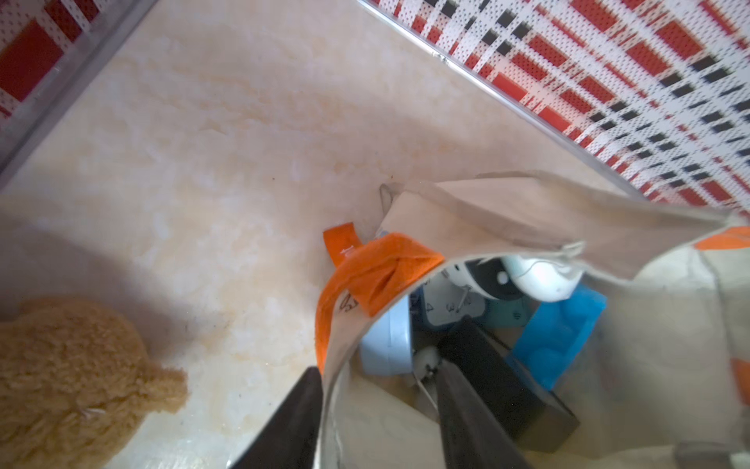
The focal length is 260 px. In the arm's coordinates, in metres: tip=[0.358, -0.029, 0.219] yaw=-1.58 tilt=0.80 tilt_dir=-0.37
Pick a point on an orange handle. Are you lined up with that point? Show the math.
Orange handle: at (377, 268)
Spot straight below the gripper: (313, 333)
Error right in the image: about 0.005 m
Error up in the image: about 0.040 m
Image right, in the arm's axes = (cos(yaw), sin(yaw)) = (cos(-1.58), sin(-1.58)) = (-0.009, -1.000)
Image up, in the arm's axes = (-sin(yaw), cos(yaw)) = (1.000, -0.009)
Move = error right * image right + error up * image up = 0.005 * (-0.009, -1.000) + 0.040 * (1.000, -0.009) = (0.040, -0.005) m
Goal = tip + move = (0.358, -0.029) + (0.040, -0.005) = (0.398, -0.034) m
Distance to move = sqrt(0.040^2 + (-0.005)^2) = 0.040 m
Lined up (within 0.02 m)? 0.040 >= 0.02, so no
